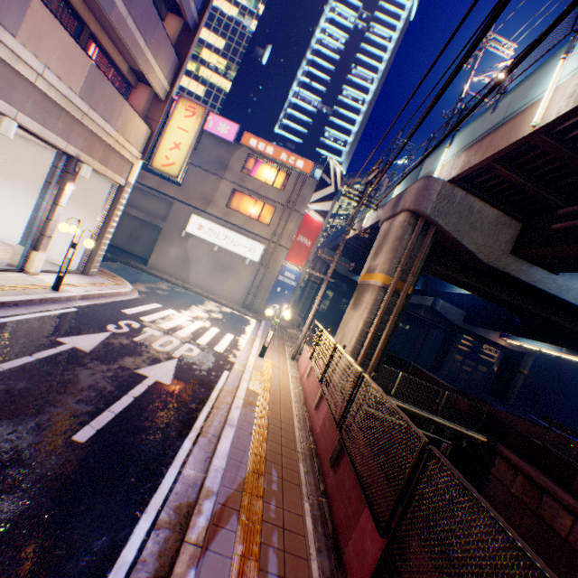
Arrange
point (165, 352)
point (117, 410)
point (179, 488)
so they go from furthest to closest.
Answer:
1. point (165, 352)
2. point (117, 410)
3. point (179, 488)

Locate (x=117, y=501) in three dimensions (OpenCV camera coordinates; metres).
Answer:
(-2.19, 2.72, 3.69)

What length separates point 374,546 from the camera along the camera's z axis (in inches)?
136

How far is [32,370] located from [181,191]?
779 inches

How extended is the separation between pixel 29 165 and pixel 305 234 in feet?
56.7

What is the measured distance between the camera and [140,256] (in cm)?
2703

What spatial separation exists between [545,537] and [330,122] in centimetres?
5527

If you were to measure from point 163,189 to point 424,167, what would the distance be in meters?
18.5

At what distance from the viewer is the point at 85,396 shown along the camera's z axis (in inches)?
212

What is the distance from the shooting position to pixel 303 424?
7.48 m

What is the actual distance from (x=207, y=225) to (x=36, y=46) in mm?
15647

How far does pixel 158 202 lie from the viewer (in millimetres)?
22844

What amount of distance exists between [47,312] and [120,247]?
2134 cm

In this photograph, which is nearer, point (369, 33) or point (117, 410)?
point (117, 410)

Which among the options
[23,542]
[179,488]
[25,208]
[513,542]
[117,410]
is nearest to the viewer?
[513,542]

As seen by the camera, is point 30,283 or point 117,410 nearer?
point 117,410

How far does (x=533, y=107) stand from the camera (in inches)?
309

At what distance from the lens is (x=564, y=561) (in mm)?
9953

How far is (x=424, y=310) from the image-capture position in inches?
1555

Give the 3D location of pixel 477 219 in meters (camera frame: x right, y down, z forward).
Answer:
(7.35, -2.73, 11.28)

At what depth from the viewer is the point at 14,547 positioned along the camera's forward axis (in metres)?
2.82

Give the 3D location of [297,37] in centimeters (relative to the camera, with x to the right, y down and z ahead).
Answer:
(148, -4327, 4972)

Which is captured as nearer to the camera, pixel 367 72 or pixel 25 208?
pixel 25 208
